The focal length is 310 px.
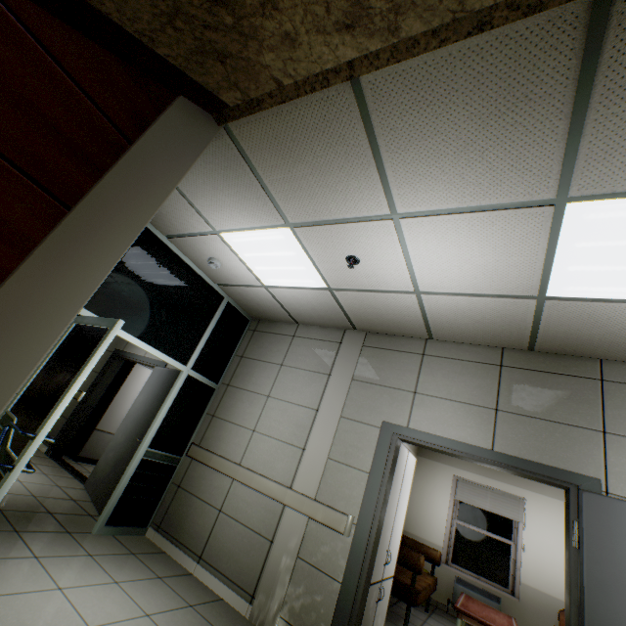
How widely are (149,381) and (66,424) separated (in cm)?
218

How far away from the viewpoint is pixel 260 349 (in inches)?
196

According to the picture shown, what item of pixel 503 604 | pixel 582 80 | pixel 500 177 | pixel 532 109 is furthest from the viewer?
pixel 503 604

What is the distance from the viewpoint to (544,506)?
20.6ft

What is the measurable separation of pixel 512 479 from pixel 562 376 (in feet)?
16.5

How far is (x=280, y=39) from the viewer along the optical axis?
4.70ft

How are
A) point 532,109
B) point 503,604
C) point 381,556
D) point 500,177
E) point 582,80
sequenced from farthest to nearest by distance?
point 503,604, point 381,556, point 500,177, point 532,109, point 582,80

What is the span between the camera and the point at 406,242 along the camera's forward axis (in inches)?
101

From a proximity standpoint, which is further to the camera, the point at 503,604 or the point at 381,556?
the point at 503,604

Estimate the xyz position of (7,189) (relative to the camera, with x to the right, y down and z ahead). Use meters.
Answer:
(-1.27, -0.51, 1.30)

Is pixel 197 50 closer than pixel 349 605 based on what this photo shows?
Yes

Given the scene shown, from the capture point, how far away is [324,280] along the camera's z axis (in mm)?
3553

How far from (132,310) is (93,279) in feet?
7.84

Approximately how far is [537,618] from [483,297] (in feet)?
21.8

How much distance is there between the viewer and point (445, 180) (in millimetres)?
1991

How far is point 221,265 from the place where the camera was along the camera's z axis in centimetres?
409

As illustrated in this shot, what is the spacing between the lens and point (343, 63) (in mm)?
1551

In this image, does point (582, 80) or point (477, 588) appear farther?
point (477, 588)

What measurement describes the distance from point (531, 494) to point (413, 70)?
8.04 m

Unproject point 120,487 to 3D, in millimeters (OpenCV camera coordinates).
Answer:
(-2291, 2081, 3730)

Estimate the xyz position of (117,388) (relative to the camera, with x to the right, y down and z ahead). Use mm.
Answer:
(-4206, 1634, 6746)

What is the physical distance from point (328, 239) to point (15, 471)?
2935 millimetres

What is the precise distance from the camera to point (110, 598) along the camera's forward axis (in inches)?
101
